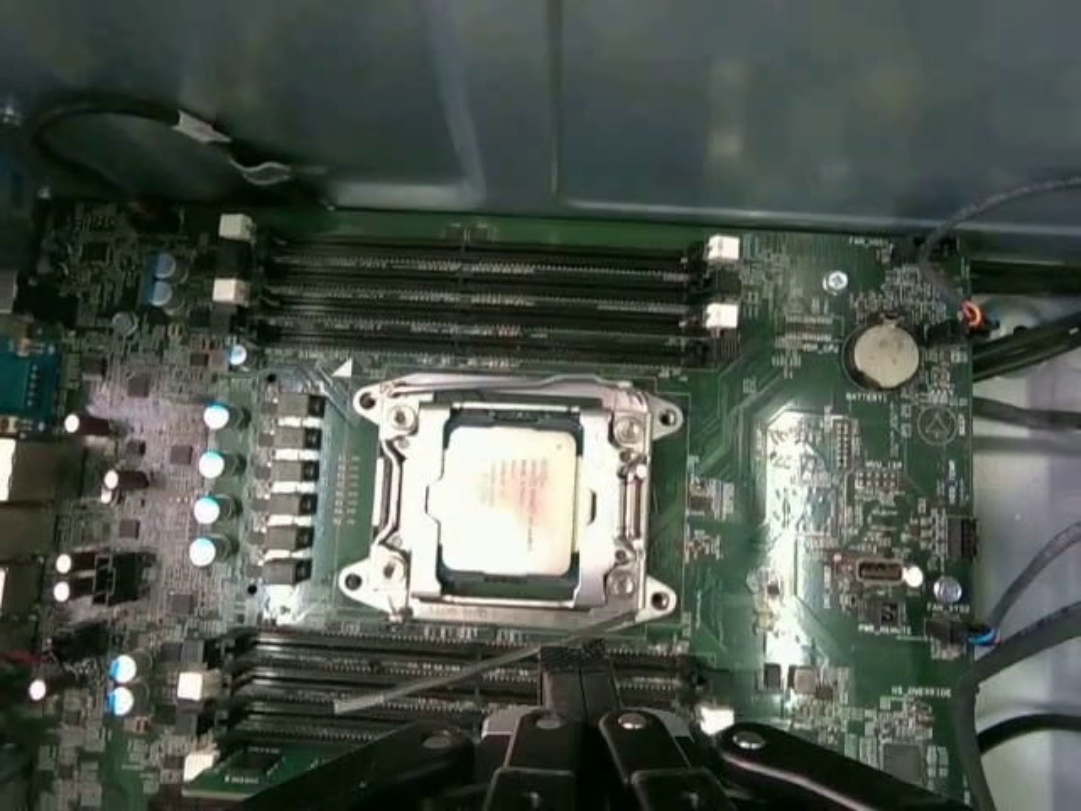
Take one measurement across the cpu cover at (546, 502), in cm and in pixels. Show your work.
Real span ≈ 8.2 cm
Endpoints: (377, 496), (648, 506)
Span in the image = √((648 − 377)² + (506 − 496)²) = 271 px
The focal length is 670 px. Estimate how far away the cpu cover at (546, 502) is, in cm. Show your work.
Distance = focal length × real span ÷ span in the image = 670 × 8.2 ÷ 271 = 20.3 cm
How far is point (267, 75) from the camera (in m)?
0.154
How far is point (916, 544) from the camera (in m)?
0.205
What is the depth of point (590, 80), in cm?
14.5
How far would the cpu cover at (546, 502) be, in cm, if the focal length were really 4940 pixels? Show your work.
Distance = focal length × real span ÷ span in the image = 4940 × 8.2 ÷ 271 = 149.5 cm
